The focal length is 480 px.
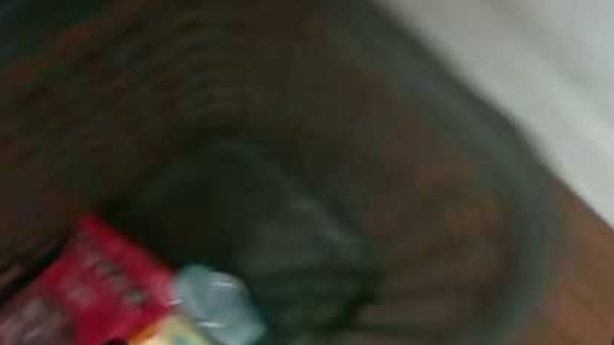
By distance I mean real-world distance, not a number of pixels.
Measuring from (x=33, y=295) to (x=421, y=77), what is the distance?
41.1cm

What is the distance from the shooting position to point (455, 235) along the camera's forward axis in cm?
48.5

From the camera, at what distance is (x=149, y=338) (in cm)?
39.4

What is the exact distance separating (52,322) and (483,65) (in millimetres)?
508

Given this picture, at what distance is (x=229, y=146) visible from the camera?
51.2 centimetres

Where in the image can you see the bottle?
[220,302]

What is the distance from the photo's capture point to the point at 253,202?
1.615ft

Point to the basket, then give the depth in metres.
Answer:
(493, 208), 0.489 metres

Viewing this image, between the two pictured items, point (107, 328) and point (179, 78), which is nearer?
point (107, 328)

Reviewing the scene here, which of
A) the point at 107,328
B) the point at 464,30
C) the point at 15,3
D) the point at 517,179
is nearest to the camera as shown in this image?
the point at 15,3

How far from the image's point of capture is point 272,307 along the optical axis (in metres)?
0.456

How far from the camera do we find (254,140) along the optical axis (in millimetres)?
516

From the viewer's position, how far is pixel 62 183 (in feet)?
1.330

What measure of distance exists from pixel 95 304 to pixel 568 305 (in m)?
0.484

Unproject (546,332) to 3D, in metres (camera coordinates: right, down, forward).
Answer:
(0.269, 0.180, 0.499)

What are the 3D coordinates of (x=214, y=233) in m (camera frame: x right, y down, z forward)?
(-0.087, 0.060, 0.478)

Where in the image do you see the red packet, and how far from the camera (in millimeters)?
[56, 302], 399 millimeters

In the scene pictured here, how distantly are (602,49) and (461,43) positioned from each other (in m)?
0.174

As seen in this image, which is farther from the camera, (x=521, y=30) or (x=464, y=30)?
(x=464, y=30)

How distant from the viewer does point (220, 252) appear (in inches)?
18.58
